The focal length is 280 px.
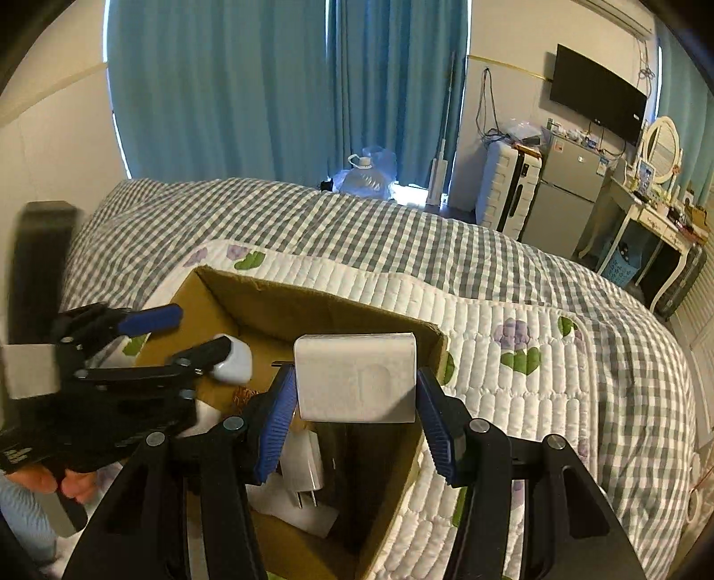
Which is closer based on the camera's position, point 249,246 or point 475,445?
point 475,445

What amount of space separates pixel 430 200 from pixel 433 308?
6.131ft

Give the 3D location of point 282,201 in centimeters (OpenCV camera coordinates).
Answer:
(-13.0, -17.0, 44.7)

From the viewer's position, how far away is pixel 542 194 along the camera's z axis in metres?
1.222

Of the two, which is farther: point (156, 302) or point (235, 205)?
point (235, 205)

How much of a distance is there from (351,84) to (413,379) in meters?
2.153

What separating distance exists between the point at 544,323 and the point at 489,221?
4.711ft

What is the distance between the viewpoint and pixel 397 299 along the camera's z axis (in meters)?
0.306

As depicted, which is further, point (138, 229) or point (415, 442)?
point (138, 229)

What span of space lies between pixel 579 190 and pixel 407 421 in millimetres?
1722

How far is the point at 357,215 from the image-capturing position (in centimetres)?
41.9

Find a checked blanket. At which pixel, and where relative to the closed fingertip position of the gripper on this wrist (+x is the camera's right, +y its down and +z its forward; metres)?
(401, 232), offset (0.064, -0.134, 0.260)

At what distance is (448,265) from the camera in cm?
35.1

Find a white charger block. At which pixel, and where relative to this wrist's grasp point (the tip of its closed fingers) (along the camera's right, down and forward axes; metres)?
(357, 377), offset (-0.001, -0.005, -0.019)

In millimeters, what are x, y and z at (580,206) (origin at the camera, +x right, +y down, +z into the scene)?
(1306, -546, 1144)

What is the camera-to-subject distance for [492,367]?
0.247 meters

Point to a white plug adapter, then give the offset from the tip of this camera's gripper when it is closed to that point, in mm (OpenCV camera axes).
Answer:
(303, 468), offset (-41, 90, 47)

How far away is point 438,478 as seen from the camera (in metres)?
0.197

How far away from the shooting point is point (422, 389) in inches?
3.91

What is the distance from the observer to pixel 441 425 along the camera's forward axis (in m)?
0.076
